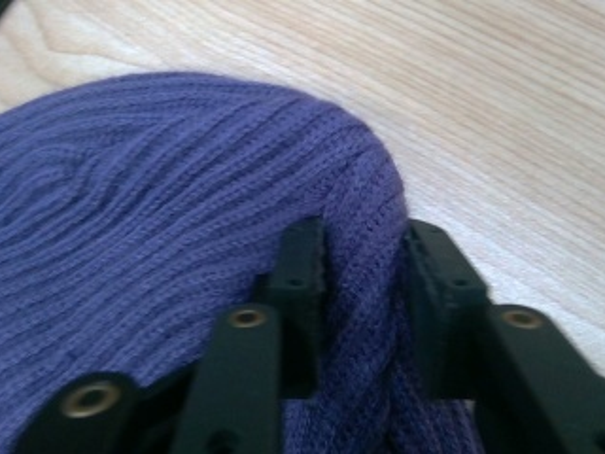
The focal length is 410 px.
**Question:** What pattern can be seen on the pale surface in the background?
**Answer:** Wood grain lines

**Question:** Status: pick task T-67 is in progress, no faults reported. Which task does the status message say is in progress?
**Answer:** The task in progress is T-67.

**Question:** Is the spot at <104, 252> out past 200mm from the camera? Answer yes or no.
**Answer:** No

**Question:** Estimate the distance from the camera to the beanie near <161, 235>. In millimetres, please. A rough figure will do.
**Answer:** 101mm

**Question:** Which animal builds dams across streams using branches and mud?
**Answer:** Beavers build dams across streams using branches and mud.

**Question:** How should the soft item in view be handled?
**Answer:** Gently, without snagging or stretching it

**Question:** Is the spot at <350, 254> at less than 200mm from the camera? Answer yes or no.
**Answer:** Yes

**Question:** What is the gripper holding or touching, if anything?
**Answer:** The gripper has a fold of purple-blue ribbed knit fabric between its fingers.

